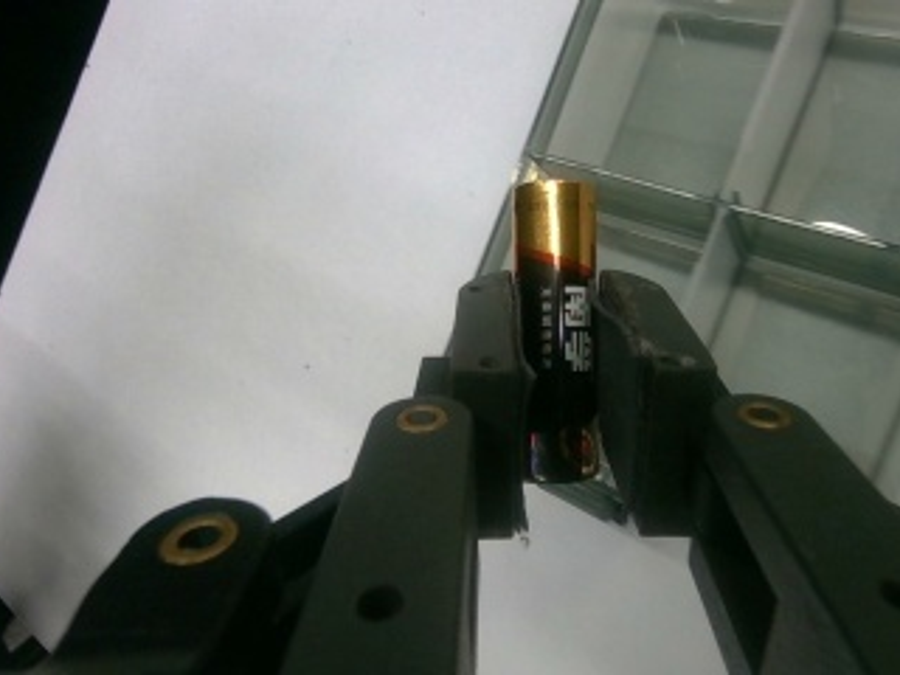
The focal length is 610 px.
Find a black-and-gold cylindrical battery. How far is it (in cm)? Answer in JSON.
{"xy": [555, 203], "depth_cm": 8.5}
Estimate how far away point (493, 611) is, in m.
0.178
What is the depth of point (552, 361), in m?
0.088
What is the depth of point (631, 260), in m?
0.172
